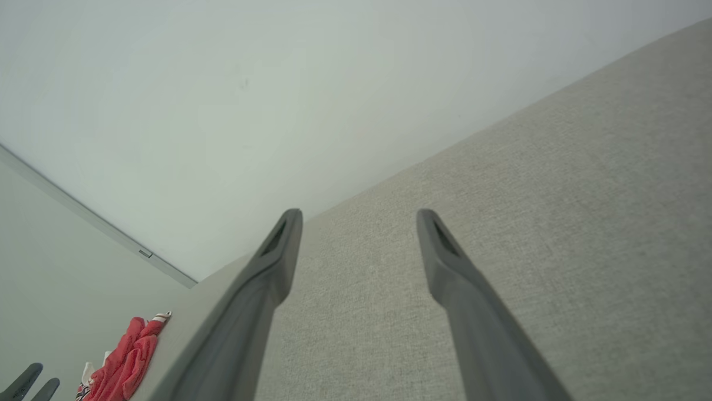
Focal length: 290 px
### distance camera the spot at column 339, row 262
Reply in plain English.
Estimated at 35.1 centimeters.

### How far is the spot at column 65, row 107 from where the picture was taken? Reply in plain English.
That's 63.3 centimeters.

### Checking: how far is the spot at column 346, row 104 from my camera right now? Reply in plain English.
Around 55.9 centimeters.

